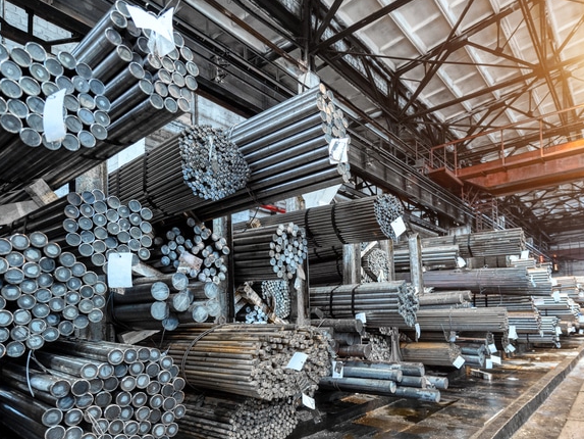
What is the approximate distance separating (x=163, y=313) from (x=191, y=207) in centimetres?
86

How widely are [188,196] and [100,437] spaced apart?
1.55 m

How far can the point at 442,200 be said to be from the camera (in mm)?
11395

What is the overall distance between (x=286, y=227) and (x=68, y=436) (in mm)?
2522

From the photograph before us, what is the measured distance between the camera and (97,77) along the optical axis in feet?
6.59

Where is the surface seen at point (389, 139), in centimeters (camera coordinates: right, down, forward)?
(242, -198, 1069)

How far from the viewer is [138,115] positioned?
6.89 feet

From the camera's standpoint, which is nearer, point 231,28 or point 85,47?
point 85,47

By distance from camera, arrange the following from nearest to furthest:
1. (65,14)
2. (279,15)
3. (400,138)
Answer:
(65,14) → (279,15) → (400,138)

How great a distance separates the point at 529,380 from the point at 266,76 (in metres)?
6.44

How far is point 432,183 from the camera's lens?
10.9 metres

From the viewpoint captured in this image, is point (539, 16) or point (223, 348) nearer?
point (223, 348)

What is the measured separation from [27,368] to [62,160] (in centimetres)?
98

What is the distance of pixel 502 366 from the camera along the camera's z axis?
8.91 m

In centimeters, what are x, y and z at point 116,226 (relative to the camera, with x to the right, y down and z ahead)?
(-94, 4, 227)

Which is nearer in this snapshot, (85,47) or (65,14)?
(85,47)

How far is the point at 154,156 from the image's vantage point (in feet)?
10.4

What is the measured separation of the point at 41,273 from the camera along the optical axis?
6.47 ft

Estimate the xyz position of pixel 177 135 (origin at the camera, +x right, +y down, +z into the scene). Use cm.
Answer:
(-76, -56, 284)

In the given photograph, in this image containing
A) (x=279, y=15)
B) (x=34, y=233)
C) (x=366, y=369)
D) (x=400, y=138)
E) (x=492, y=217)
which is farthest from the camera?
(x=492, y=217)

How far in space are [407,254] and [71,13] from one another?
257 inches

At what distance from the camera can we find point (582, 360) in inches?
407

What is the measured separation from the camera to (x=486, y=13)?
27.5 ft
